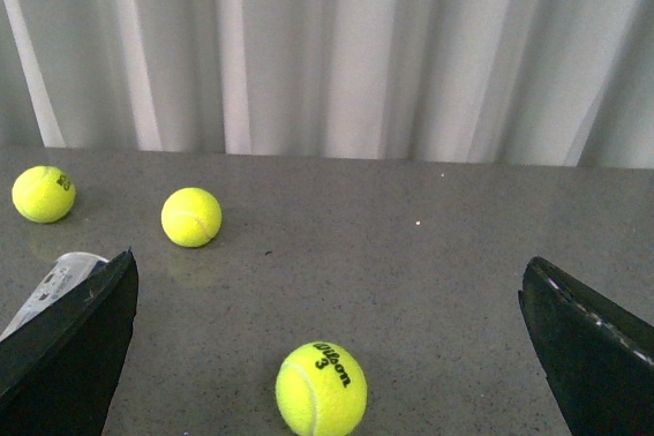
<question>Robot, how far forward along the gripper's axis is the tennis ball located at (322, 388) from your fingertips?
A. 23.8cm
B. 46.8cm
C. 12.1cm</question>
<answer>C. 12.1cm</answer>
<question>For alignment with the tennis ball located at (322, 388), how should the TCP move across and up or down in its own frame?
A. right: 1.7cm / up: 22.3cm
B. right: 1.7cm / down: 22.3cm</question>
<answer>B. right: 1.7cm / down: 22.3cm</answer>
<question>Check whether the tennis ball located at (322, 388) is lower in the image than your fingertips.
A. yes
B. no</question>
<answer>A. yes</answer>
